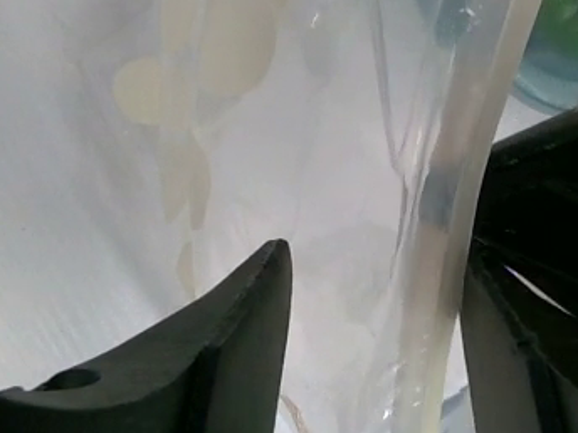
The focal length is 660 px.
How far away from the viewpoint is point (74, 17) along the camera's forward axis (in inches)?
11.86

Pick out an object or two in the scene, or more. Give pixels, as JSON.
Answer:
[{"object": "clear zip-top bag", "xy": [333, 104]}, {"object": "zipper strip", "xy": [509, 71]}]

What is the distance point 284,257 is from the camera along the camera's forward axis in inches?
5.82

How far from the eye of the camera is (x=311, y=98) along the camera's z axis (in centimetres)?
33.3

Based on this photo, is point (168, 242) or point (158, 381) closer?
point (158, 381)

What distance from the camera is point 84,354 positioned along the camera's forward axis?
1.039 feet

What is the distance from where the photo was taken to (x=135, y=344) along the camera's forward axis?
0.308ft

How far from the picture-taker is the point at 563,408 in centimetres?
6.7

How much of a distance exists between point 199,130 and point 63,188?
6.5cm

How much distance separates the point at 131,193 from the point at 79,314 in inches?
2.32

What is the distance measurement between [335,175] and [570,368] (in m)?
0.263

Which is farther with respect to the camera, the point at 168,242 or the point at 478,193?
the point at 168,242

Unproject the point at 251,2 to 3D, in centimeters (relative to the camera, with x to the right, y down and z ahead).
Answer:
(-1.8, -10.5, 32.2)

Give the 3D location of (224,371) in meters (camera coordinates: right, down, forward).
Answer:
(-0.008, 0.020, 0.087)

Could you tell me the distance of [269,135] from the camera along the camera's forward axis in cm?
33.0

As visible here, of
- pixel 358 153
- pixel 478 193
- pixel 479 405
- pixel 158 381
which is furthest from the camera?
pixel 358 153

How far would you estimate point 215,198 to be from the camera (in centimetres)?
32.7

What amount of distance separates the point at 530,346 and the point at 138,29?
0.877ft
